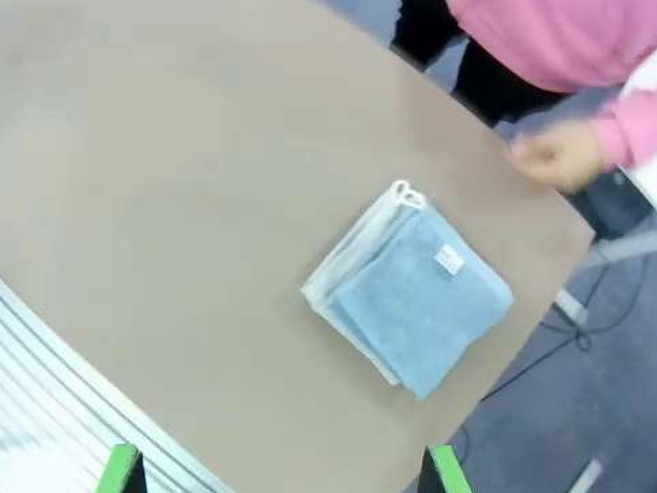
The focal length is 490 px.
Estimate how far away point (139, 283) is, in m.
0.619
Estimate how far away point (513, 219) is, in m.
0.613
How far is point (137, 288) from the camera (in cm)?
61.9
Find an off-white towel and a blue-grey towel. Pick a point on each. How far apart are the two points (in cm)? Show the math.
Off-white towel: at (345, 266), depth ≈ 58.8 cm
Blue-grey towel: at (420, 300), depth ≈ 57.7 cm
Gap across the image ≈ 9.8 cm
Depth gap = 58.8 - 57.7 = 1.1 cm
Straight-line distance = √(gap across the image² + depth gap²) = √(9.8² + 1.1²) = 9.9 cm
